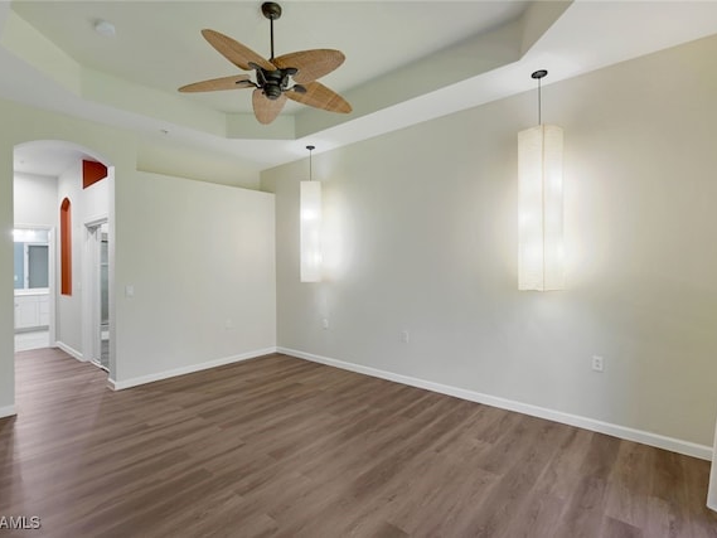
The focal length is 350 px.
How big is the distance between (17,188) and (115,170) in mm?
3600

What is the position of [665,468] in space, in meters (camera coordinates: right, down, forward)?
(2.05, 1.33, 2.37)

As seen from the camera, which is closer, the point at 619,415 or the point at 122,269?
the point at 619,415

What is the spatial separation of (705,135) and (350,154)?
330 centimetres

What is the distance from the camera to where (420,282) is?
3.94 m

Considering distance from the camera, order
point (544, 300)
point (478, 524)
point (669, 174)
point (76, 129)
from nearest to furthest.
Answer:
point (478, 524), point (669, 174), point (544, 300), point (76, 129)

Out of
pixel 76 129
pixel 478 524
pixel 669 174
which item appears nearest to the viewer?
pixel 478 524

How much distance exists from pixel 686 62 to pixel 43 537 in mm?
4885

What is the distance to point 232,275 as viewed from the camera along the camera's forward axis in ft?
16.6

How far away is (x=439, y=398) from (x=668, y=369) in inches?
73.3

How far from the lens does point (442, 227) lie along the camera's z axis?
3.76 m

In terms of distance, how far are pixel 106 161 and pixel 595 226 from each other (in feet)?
16.2

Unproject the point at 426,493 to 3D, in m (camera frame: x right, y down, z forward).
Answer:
(0.41, 1.36, 2.15)

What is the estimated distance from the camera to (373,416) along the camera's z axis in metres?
3.22

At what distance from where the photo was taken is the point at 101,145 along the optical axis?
3.86 metres

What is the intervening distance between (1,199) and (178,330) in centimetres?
213

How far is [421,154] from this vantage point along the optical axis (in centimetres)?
389

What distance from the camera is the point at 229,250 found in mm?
5029

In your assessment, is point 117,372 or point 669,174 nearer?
point 669,174

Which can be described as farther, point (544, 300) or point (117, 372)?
point (117, 372)

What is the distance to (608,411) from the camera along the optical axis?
2828 mm

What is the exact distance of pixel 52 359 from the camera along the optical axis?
5349mm

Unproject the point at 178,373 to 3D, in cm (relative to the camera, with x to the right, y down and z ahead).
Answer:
(-226, 131, 443)
